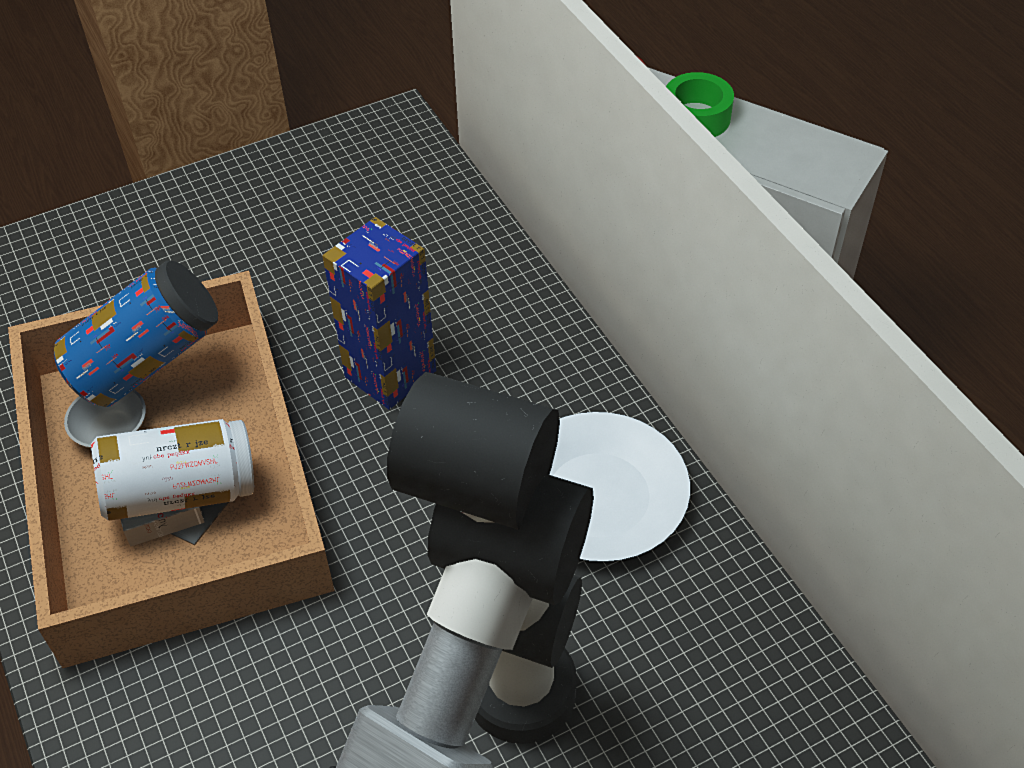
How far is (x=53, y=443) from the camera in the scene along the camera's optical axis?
135.7 cm

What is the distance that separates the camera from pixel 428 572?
4.109 feet

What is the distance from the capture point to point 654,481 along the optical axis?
1.31 meters

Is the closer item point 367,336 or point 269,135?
point 367,336

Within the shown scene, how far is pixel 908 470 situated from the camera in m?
1.10

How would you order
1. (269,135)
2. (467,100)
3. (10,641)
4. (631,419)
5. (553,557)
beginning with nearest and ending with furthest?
(553,557) → (10,641) → (631,419) → (467,100) → (269,135)

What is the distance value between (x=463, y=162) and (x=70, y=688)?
80.3cm

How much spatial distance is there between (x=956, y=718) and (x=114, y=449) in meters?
0.83

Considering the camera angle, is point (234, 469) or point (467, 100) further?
point (467, 100)

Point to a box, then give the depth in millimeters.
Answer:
[381, 310], 1267 millimeters

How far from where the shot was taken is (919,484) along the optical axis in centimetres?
109.2

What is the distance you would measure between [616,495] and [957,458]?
376 mm

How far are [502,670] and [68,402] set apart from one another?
60.9 cm

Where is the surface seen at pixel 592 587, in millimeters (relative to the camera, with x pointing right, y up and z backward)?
(78, -197, -1239)

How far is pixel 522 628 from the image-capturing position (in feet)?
3.29

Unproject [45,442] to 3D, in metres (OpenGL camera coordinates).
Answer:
(-0.489, -0.061, -1.342)

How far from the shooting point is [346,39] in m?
3.33

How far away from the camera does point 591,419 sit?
52.84 inches
